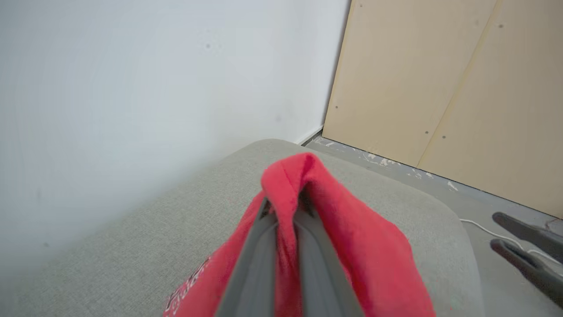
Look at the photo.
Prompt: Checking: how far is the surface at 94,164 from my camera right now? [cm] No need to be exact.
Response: About 39 cm.

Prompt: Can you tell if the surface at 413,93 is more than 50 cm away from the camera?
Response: Yes.

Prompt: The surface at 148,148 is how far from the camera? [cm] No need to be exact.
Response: About 47 cm.

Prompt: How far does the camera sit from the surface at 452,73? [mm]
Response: About 955 mm.

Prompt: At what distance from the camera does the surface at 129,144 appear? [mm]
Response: About 434 mm.

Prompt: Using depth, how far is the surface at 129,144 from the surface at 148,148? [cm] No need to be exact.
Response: About 4 cm.

